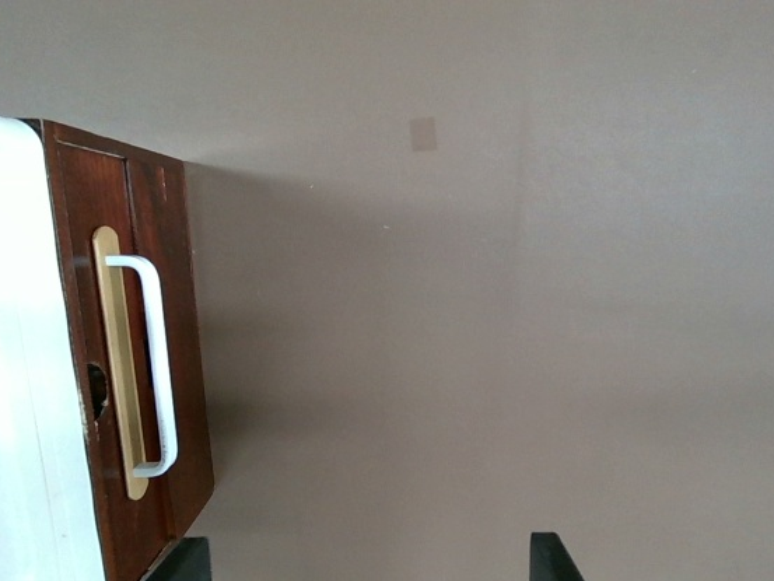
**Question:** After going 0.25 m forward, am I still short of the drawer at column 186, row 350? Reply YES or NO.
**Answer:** YES.

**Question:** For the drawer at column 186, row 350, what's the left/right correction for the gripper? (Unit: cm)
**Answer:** 19.6 cm to the left, approximately.

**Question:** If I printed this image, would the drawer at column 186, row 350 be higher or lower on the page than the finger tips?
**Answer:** The drawer at column 186, row 350 is higher in the image.

